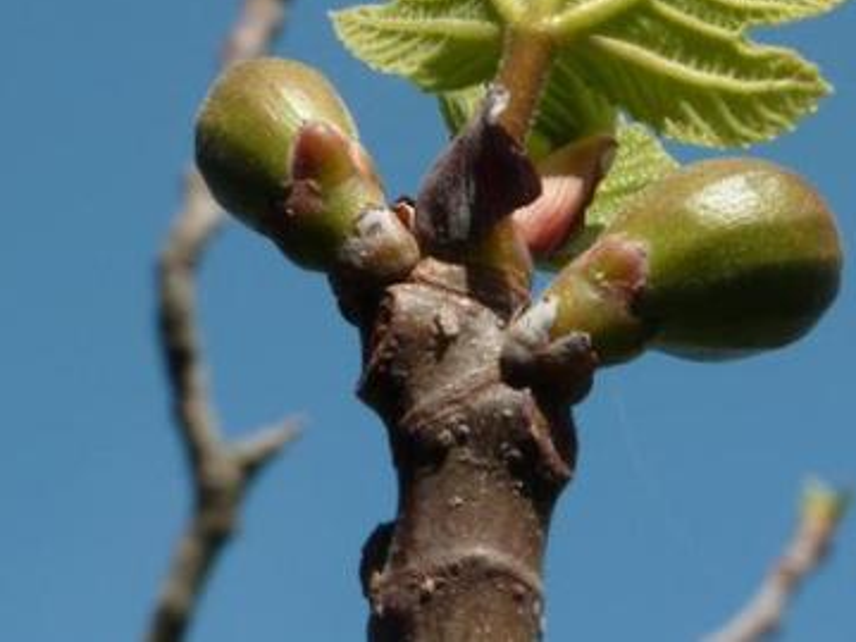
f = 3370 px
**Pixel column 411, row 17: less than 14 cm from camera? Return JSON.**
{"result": false}

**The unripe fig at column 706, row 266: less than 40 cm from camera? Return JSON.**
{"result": true}

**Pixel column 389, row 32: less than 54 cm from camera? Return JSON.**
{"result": true}

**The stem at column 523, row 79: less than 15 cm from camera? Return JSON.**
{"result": false}

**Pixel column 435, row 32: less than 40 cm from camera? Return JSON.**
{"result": true}

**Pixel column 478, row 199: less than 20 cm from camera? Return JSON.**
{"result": false}

